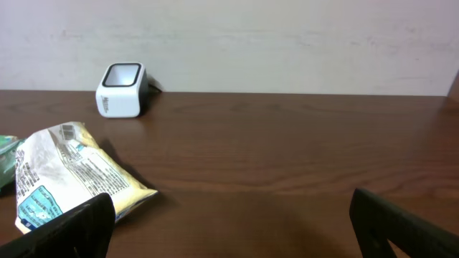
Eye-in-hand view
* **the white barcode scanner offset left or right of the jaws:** left: 8.4 in
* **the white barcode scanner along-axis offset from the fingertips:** 15.0 in
